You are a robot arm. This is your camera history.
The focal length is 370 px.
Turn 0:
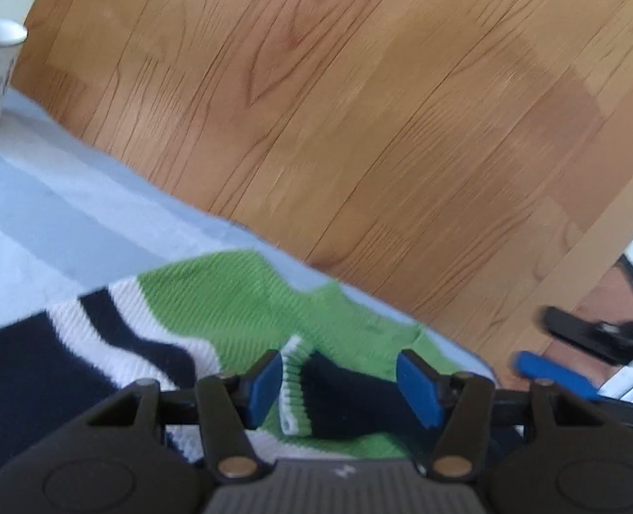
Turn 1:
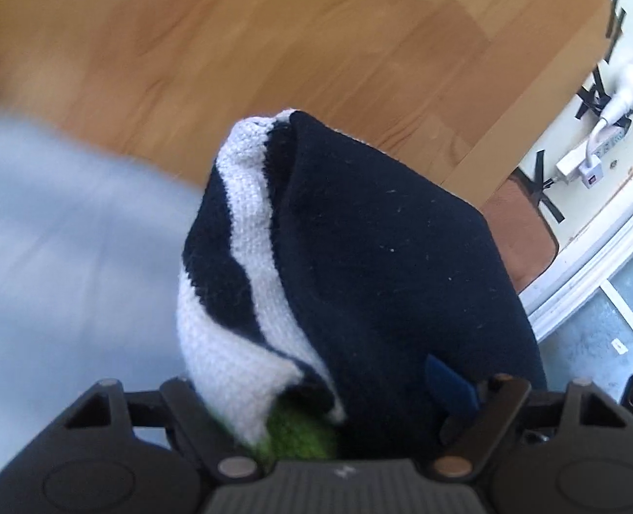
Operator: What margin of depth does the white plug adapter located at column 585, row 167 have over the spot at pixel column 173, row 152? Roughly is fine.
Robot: 9 centimeters
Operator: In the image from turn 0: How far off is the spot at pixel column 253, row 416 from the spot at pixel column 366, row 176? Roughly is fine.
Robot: 29 centimeters
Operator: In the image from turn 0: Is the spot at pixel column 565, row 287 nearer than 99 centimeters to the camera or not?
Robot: yes
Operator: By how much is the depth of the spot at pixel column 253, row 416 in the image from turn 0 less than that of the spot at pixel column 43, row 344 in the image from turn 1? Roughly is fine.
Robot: 5 centimeters
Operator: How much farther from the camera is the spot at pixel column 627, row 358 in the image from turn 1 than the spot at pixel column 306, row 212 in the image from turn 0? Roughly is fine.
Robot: 13 centimeters
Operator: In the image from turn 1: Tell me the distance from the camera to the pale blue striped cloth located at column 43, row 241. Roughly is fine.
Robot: 19 centimeters
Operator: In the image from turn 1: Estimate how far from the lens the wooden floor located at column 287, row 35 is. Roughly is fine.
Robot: 29 centimeters
